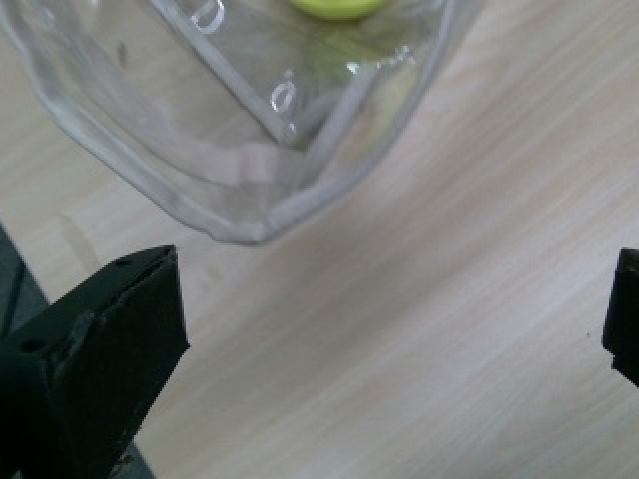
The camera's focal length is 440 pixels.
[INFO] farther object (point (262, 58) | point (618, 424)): point (262, 58)
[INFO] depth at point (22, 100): 27.4 cm
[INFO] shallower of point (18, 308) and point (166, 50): point (166, 50)
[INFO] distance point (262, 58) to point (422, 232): 14.2 cm
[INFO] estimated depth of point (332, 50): 26.2 cm
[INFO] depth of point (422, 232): 24.2 cm
